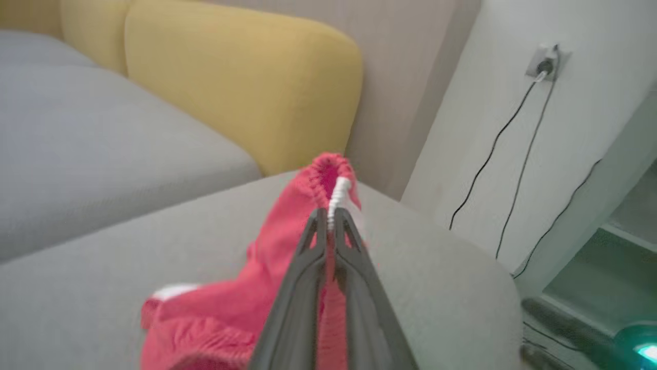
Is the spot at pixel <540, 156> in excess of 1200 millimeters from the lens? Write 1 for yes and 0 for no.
0
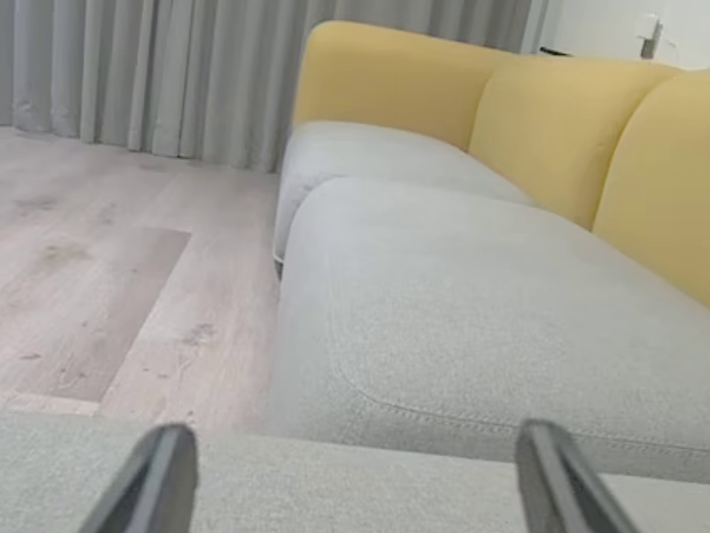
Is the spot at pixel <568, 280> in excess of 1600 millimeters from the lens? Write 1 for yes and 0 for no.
0
